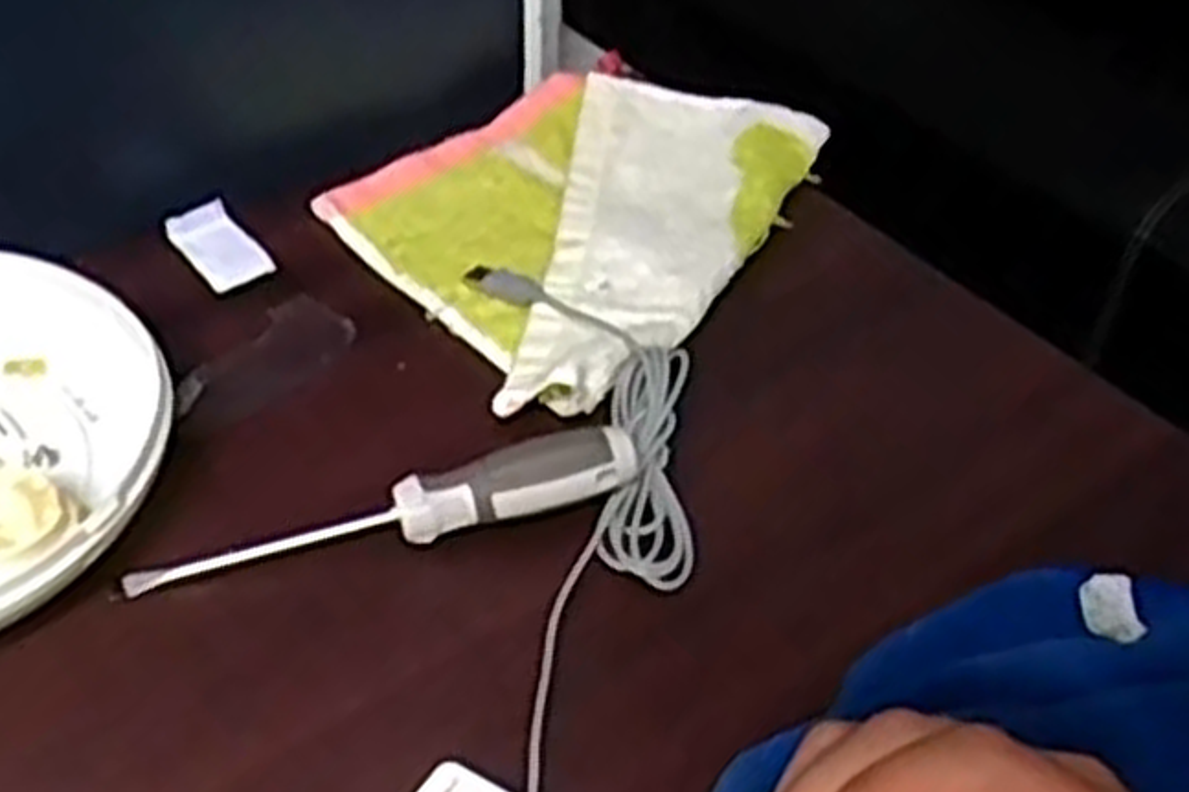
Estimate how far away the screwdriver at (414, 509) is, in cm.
47.6
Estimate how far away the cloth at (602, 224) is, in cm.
62.5
